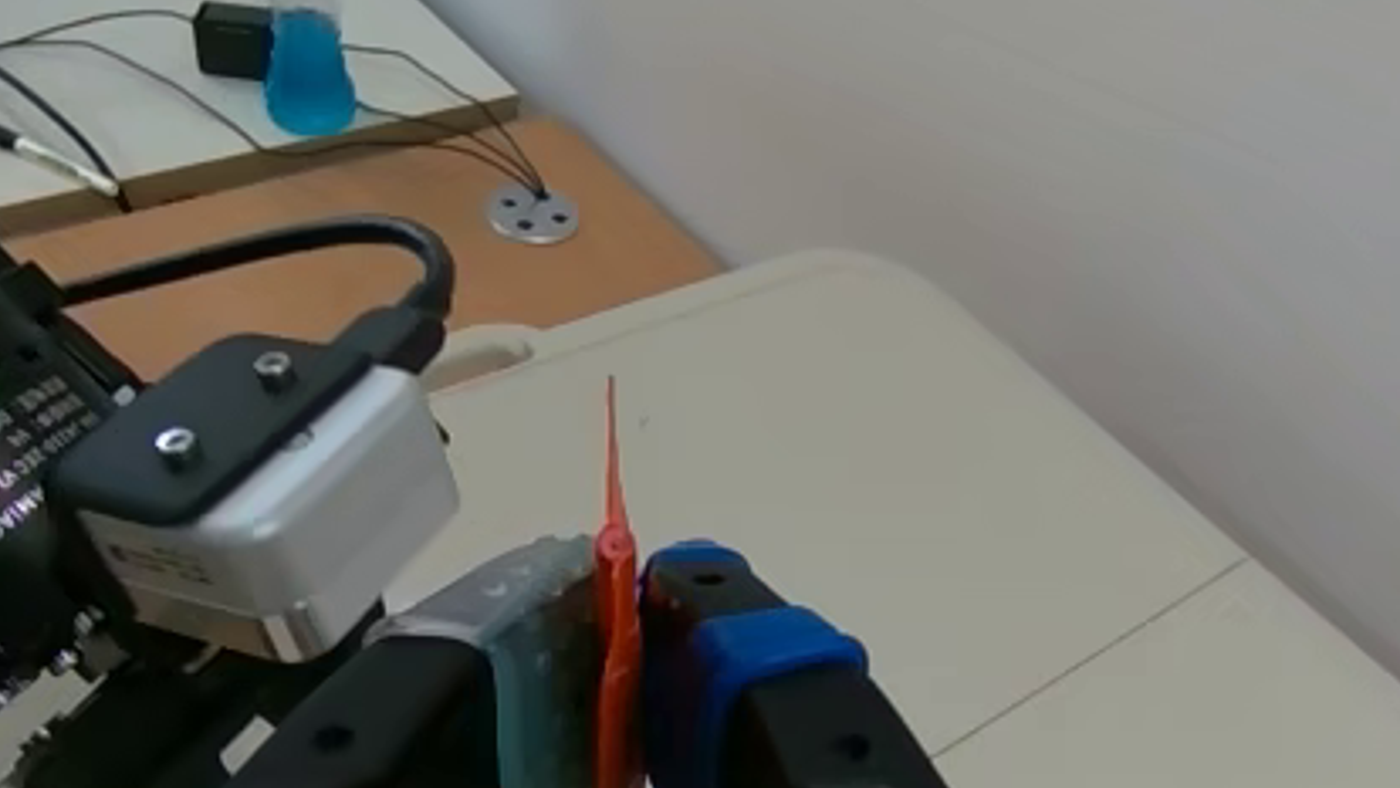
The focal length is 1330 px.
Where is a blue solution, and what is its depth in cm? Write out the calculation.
Location: (309, 76)
Endpoints: (309, 11), (309, 133)
Span in pixels = 133 - 11 = 122 px
Physical span ~ 9.3 cm
Distance from the camera = focal length * physical span / span in pixels = 1330 * 9.3 / 122 = 101.4 cm
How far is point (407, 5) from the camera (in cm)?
123.9
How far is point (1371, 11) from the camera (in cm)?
61.0
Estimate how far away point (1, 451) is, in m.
0.227
